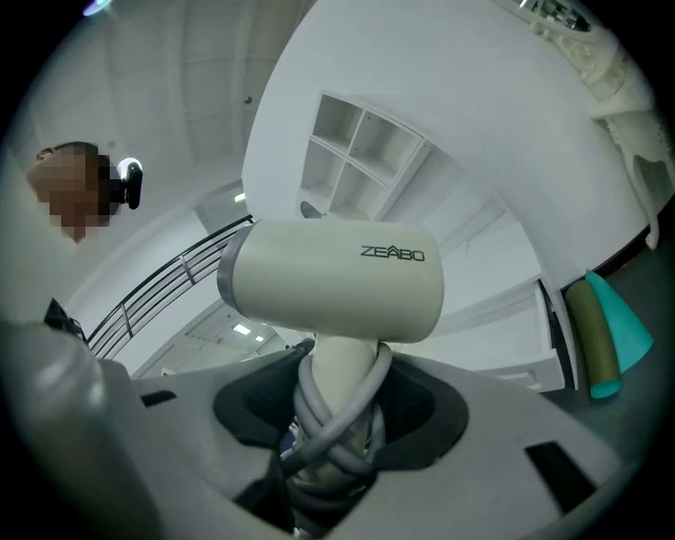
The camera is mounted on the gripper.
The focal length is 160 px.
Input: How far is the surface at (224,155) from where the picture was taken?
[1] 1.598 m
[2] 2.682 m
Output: 2
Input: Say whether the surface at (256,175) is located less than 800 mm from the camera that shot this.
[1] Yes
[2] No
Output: 2
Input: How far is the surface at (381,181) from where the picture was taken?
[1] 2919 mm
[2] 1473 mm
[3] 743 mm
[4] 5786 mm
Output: 3
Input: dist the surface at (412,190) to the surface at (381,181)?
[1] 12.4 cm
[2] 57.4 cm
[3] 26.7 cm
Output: 3
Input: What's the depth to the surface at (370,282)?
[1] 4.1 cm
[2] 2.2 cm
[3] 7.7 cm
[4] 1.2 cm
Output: 3
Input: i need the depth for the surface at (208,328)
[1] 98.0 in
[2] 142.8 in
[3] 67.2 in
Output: 1
